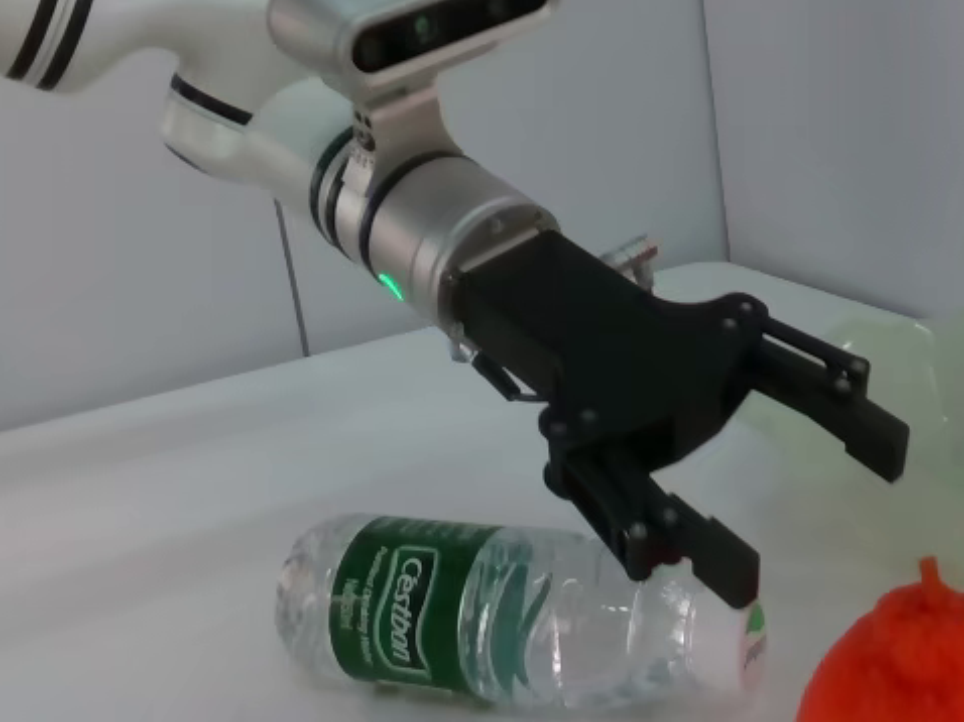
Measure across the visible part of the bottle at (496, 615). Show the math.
Real size ≈ 18.1 cm
Endpoints: (276, 596), (763, 638)
Apparent size = sqrt((763 - 276)^2 + (638 - 596)^2) = 489 px
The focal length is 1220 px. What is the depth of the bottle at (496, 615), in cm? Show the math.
Distance from the camera = focal length * real size / apparent size = 1220 * 18.1 / 489 = 45.2 cm
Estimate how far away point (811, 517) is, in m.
0.56
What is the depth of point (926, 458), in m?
0.60
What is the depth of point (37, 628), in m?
0.54
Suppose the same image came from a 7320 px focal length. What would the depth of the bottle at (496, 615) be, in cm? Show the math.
Distance from the camera = focal length * real size / apparent size = 7320 * 18.1 / 489 = 270.9 cm
